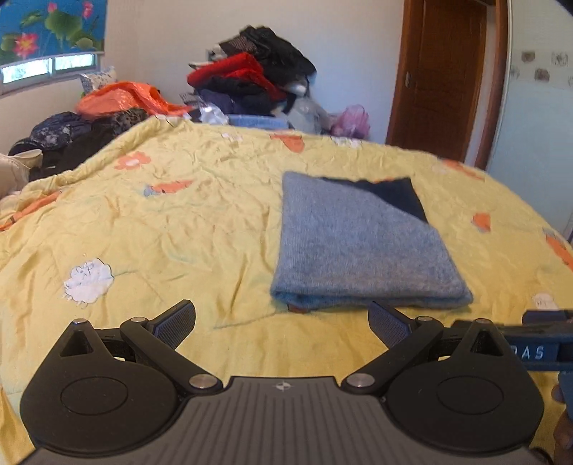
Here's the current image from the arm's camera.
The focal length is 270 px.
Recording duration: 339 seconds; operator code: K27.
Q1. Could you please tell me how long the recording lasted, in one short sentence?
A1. The recording lasted 339 seconds.

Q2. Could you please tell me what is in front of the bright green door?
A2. The door is brown, not green.

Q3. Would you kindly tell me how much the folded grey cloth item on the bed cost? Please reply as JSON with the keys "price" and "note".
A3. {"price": null, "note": "The price can't be told from the photo."}

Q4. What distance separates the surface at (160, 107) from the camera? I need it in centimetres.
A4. 82.1

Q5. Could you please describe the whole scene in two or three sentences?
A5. A folded grey cloth item lies on a bed covered with a pale yellow, flower-patterned spread. Piles of clothes and fabric sit along the far side of the bed, with a wooden door and a window in the background. Black gripper parts are visible along the bottom and right of the view.

